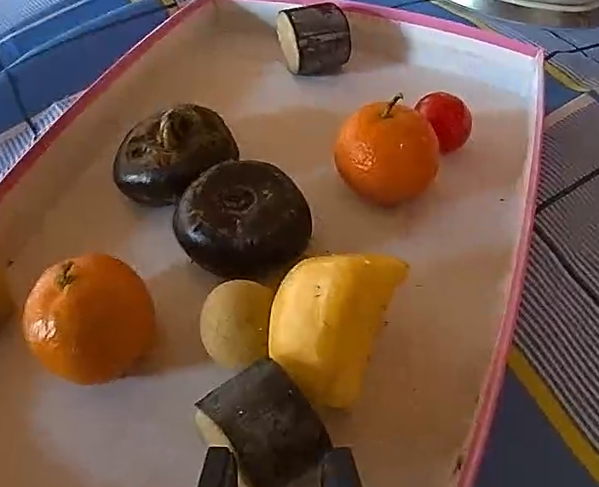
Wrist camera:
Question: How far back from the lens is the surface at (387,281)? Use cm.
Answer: 14.1 cm

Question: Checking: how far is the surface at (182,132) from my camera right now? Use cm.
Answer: 19.5 cm

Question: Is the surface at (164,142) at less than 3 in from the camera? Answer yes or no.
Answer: no

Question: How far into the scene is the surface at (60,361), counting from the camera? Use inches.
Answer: 5.5 in

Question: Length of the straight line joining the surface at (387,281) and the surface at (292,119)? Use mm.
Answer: 121 mm

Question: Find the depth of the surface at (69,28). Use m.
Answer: 0.323 m

